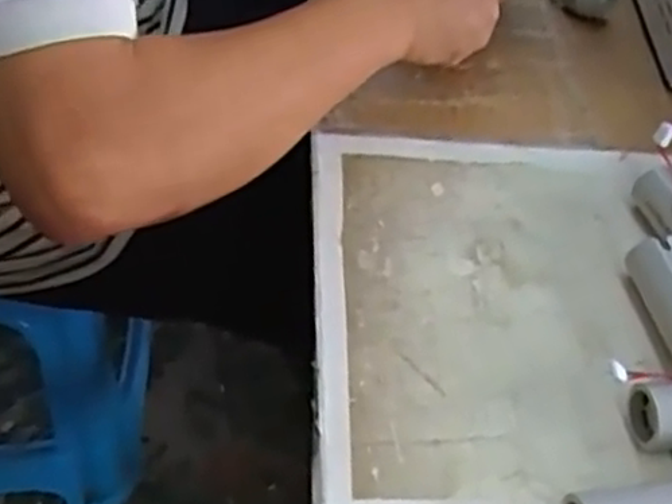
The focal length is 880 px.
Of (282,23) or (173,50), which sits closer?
(173,50)

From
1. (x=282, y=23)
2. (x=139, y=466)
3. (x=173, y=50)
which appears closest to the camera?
(x=173, y=50)

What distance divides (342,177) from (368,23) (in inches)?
3.95

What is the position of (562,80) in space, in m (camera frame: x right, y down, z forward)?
(0.178, -0.135, 0.684)

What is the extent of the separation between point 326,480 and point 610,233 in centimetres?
26.0

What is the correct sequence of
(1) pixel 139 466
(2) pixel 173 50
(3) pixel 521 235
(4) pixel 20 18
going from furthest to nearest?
(1) pixel 139 466, (3) pixel 521 235, (2) pixel 173 50, (4) pixel 20 18

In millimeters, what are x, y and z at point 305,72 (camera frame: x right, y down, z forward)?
(-18, -102, 493)

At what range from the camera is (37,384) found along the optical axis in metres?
1.350

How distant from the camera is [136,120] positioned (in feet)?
1.409

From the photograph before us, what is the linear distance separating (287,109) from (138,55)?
9.1cm

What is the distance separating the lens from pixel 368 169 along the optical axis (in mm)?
586

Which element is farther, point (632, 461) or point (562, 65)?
point (562, 65)

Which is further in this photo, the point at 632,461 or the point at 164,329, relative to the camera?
the point at 164,329

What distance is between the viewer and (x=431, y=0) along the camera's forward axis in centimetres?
56.6

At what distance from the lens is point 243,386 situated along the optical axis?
53.03 inches

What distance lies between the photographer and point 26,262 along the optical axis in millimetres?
741

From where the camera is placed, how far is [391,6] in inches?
21.90

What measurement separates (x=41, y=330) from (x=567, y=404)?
0.644 m

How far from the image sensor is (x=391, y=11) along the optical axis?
556 millimetres

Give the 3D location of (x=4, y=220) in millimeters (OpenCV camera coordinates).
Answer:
(-262, -25, 698)

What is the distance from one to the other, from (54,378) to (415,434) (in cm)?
65.7

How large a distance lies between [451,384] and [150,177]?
19.3 centimetres

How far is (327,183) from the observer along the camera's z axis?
1.870ft
